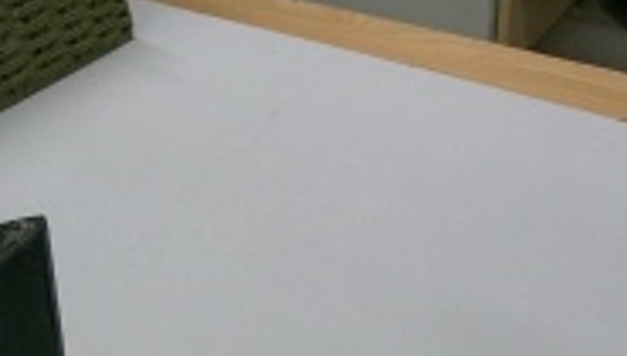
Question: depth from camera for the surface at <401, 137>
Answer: Roughly 44.2 centimeters.

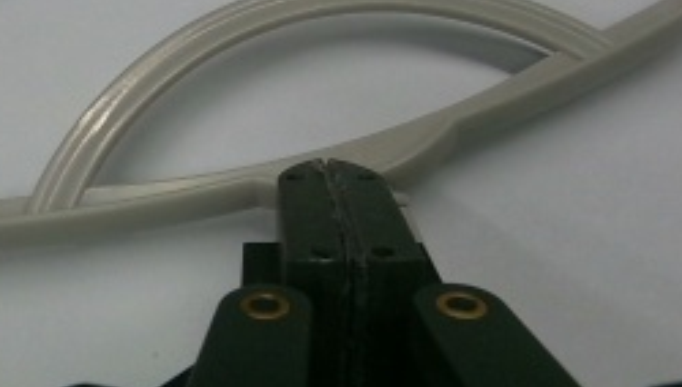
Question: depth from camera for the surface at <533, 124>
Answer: Roughly 12.6 centimeters.

